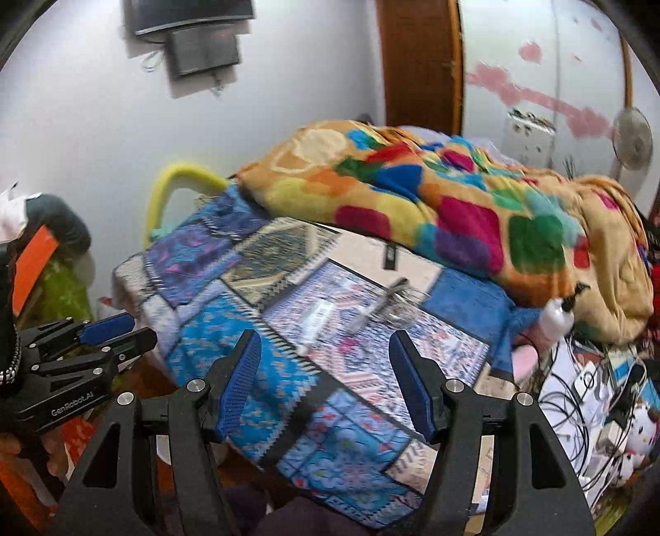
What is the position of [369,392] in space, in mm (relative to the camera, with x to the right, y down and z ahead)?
(60, 152, 295)

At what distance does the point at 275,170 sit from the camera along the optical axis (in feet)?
2.380

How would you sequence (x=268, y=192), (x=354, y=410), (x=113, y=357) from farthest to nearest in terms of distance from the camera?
(x=268, y=192) → (x=354, y=410) → (x=113, y=357)

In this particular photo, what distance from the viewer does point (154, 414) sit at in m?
0.061

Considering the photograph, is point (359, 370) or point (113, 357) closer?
point (113, 357)

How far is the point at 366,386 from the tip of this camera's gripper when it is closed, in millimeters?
211

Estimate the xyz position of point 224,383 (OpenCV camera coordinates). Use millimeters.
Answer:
(-34, 38, 78)

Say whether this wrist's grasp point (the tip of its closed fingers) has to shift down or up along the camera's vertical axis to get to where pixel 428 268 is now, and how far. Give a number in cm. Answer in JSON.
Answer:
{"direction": "up", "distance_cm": 4.4}

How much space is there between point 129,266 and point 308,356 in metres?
0.535

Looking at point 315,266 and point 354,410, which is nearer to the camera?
point 354,410

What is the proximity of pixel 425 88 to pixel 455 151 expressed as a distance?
6.288 feet

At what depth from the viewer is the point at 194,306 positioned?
43.6 cm

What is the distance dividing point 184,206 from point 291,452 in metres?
1.296

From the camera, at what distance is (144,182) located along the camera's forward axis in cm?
96.0

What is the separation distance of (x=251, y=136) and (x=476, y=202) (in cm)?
139.9

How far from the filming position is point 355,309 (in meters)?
0.392

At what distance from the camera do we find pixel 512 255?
1.283 ft

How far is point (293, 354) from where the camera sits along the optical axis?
0.349m

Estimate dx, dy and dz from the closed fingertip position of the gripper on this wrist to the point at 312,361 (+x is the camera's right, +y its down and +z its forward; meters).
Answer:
(-0.015, 0.086, 0.209)

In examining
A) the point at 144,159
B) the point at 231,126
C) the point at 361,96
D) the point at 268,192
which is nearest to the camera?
the point at 268,192

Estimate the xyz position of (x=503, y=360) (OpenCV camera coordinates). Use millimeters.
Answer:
(274, 133, 299)

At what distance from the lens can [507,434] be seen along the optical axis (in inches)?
2.09

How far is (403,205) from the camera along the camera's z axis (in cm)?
52.3

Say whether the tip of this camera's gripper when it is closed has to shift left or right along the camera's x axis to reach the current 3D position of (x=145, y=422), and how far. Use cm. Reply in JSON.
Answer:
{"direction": "left", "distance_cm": 5.9}

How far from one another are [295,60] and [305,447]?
6.706 feet

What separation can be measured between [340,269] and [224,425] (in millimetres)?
400
